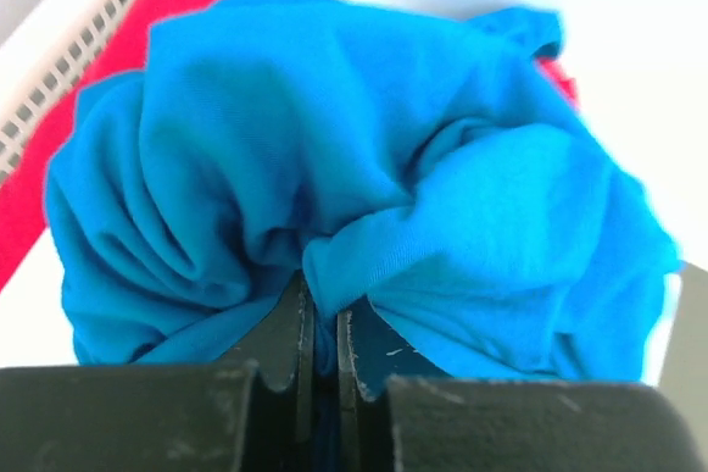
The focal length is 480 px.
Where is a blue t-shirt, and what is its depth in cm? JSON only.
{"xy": [330, 148], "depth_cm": 12.4}
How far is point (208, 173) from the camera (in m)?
0.129
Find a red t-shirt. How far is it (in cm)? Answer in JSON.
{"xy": [1, 233], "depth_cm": 19.4}
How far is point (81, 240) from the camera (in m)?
0.137
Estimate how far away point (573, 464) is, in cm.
3.0
